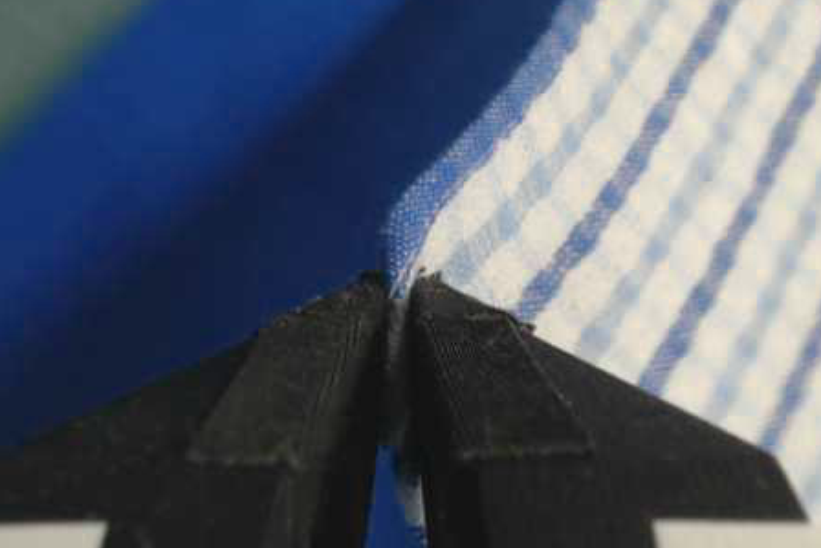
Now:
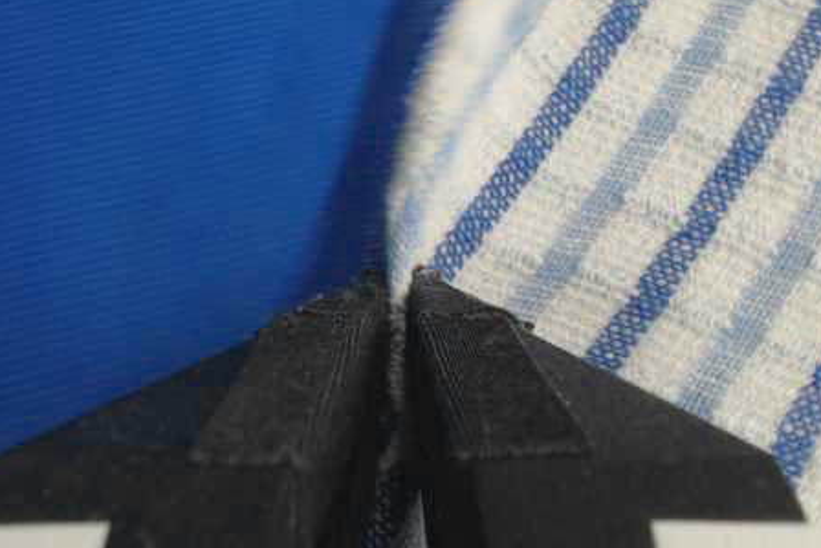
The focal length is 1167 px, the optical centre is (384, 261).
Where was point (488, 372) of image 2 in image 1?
on the gripper
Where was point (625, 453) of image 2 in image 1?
on the gripper
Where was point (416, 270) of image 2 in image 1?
moved
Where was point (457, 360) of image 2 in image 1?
on the gripper
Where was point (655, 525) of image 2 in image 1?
on the gripper
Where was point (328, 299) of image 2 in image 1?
on the gripper
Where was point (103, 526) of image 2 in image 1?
on the gripper
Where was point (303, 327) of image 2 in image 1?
on the gripper
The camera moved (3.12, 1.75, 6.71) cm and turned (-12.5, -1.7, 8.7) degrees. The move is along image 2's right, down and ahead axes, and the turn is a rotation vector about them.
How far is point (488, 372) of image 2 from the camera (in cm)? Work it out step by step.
In image 1: it moves with the camera, so can't triangulate
Depth ≈ 10.9 cm
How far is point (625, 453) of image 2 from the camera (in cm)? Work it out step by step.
In image 1: it moves with the camera, so can't triangulate
Depth ≈ 9.1 cm
